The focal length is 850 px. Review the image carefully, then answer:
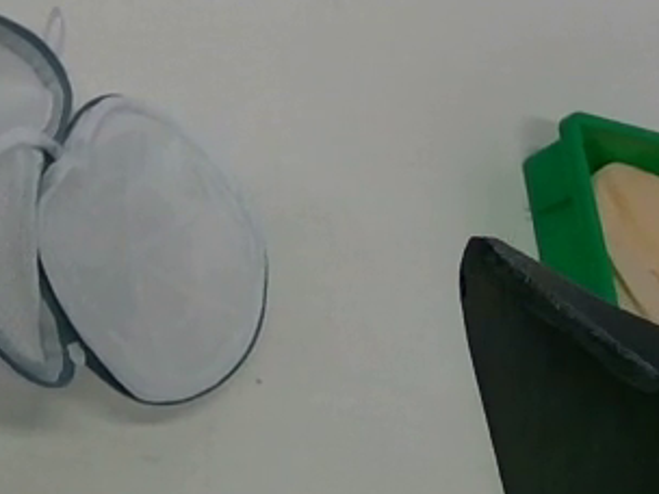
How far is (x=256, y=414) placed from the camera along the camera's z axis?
0.485 meters

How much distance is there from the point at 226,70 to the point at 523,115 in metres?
0.272

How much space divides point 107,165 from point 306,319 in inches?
5.96

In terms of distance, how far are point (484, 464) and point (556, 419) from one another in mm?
478

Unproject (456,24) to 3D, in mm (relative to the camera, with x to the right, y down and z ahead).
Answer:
(102, -180, 683)

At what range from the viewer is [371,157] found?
0.589 metres

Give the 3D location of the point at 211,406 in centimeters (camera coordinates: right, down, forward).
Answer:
(-6.5, 8.6, 47.0)

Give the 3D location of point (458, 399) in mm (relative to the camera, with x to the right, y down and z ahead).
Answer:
(82, 97, 573)

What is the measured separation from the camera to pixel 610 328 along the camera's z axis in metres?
0.105

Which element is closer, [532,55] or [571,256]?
[571,256]

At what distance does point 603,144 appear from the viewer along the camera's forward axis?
67.0 centimetres

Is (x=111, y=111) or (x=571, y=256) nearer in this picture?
(x=111, y=111)

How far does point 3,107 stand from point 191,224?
14.1cm

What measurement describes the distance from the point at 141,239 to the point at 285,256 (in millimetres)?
94

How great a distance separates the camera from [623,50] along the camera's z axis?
0.809m

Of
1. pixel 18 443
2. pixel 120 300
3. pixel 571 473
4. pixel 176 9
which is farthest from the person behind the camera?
pixel 176 9

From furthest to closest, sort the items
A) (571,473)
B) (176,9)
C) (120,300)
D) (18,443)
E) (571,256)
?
(571,256), (176,9), (120,300), (18,443), (571,473)

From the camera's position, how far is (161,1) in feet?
1.717

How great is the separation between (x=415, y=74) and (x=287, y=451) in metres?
0.299

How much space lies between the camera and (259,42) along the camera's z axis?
560 millimetres

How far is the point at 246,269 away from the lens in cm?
50.5

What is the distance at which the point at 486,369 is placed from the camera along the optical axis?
14.1cm
